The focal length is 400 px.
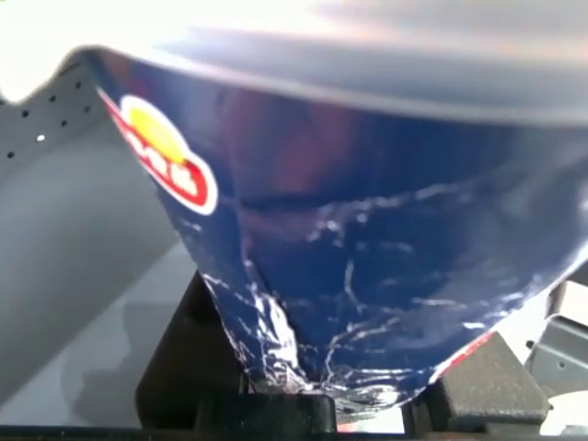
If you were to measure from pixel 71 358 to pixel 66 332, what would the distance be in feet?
0.06

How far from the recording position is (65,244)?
0.909ft

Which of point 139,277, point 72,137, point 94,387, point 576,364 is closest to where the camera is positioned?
point 94,387

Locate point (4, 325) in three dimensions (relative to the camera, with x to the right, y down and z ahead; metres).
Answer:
(-0.176, 0.064, 0.236)

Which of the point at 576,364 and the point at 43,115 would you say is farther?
the point at 576,364

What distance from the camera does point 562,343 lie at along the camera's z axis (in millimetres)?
428

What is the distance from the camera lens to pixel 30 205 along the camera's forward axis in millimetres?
294

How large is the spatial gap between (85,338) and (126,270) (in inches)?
2.02

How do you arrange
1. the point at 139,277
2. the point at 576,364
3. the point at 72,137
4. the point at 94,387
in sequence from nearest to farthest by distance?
the point at 94,387
the point at 139,277
the point at 72,137
the point at 576,364

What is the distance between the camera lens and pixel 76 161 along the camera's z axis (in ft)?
1.08

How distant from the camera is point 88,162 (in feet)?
1.08

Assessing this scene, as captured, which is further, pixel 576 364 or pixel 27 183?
pixel 576 364

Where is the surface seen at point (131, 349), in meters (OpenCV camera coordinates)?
(-0.097, 0.077, 0.237)

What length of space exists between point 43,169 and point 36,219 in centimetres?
5.3

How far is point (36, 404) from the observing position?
212mm

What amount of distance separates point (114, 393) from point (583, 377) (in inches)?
17.59

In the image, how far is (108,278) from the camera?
10.44 inches

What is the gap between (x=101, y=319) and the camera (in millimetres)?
248

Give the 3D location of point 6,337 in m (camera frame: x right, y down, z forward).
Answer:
(-0.171, 0.070, 0.232)

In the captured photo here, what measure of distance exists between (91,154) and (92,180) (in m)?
0.03

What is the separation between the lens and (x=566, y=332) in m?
0.43

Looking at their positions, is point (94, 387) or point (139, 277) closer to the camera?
point (94, 387)

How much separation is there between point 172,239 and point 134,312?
6.1 cm
